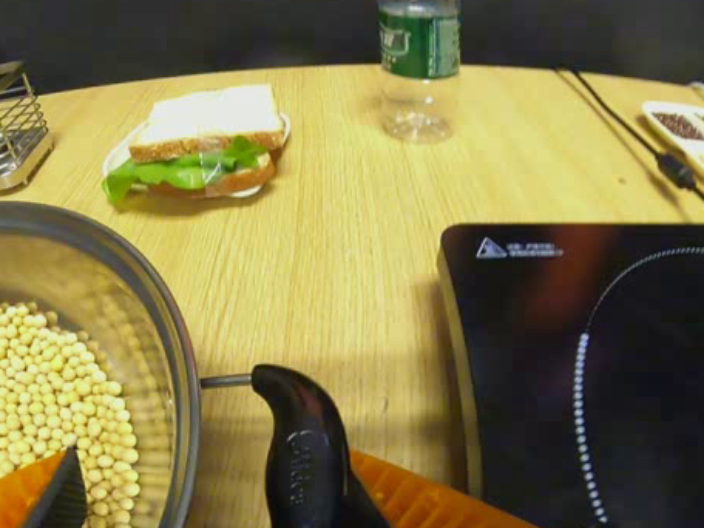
[INFO] point-to-point distance pixel (369, 226)–pixel (567, 44) (m): 0.457
[INFO] Euclidean distance pixel (446, 425) to pixel (562, 408) (m): 0.062
[INFO] pixel (8, 241) range from camera (m): 0.200
[INFO] camera depth of pixel (562, 408) (m): 0.158
